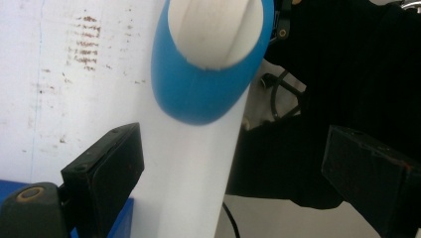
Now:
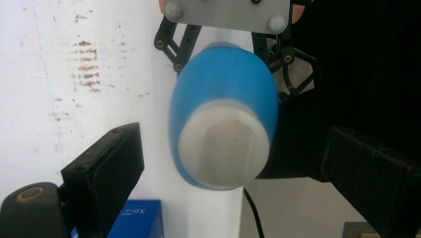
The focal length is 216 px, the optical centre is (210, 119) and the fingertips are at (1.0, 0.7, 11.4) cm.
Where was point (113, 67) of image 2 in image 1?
[114, 48]
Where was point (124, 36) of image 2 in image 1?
[132, 20]
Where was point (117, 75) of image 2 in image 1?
[116, 57]
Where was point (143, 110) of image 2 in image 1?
[135, 98]
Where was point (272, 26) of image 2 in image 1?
out of view
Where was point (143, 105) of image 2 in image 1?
[136, 93]
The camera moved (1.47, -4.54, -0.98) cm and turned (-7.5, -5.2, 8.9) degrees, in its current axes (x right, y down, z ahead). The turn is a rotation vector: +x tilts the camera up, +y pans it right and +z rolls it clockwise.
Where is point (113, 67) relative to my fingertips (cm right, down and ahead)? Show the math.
Match in image 1: (114, 48)
Lens distortion: small
Corrected for the turn = (114, 48) rotated by (7.5, 5.2, -8.9) degrees = (121, 33)
Shift in y = 33 − 67 = -34 px
Pixels from centre = 33 − 119 = -86 px
Depth = (focal length × move down − pixels from centre × move ahead) ÷ shift = (216 × (-4.54) − (-86) × (-0.98)) ÷ (-34) = (-980.64 − 84.28) ÷ (-34) = -1064.92 ÷ (-34) = 31.3 cm
Right of the camera = (x − centre x) × depth ÷ focal length = (113 − 210) × 31.3 ÷ 216 = -14.1 cm
Down from the camera = (y − centre y) × depth ÷ focal length = (67 − 119) × 31.3 ÷ 216 = -7.5 cm
Offset = (right, down, depth) − fingertips = (-14.1, -7.5, 31.3) − (1.0, 0.7, 11.4) = (-15.1, -8.2, 19.9) cm
Between the fingers? no
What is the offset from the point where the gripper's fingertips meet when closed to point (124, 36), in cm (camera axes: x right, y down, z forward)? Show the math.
Match in image 1: (132, 20)
Lens distortion: small
Corrected for the turn = (132, 20) rotated by (7.5, 5.2, -8.9) degrees = (132, 0)
Shift in y = 0 − 36 = -36 px
Pixels from centre = 0 − 119 = -119 px
Depth = (focal length × move down − pixels from centre × move ahead) ÷ shift = (216 × (-4.54) − (-119) × (-0.98)) ÷ (-36) = (-980.64 − 116.62) ÷ (-36) = -1097.26 ÷ (-36) = 30.5 cm
Right of the camera ≈ -12.3 cm
Down from the camera ≈ -11.9 cm
Offset = (right, down, depth) − fingertips = (-12.3, -11.9, 30.5) − (1.0, 0.7, 11.4) = (-13.3, -12.6, 19.1) cm
Between the fingers? no
